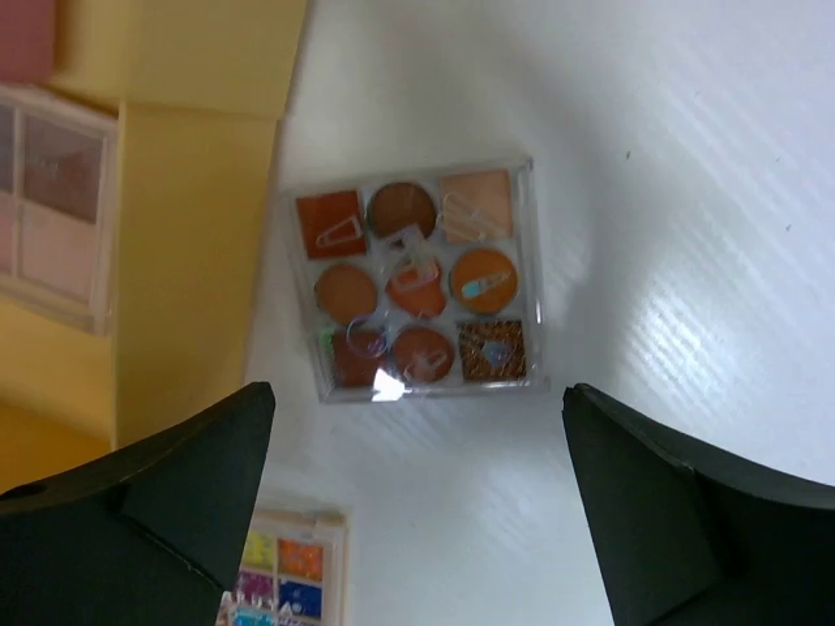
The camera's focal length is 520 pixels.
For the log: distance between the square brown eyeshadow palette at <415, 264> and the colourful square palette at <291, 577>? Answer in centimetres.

13.0 centimetres

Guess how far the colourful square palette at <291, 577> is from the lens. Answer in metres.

0.192 metres

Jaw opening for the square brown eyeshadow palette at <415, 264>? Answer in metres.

0.072 metres

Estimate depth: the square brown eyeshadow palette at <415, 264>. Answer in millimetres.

148 millimetres

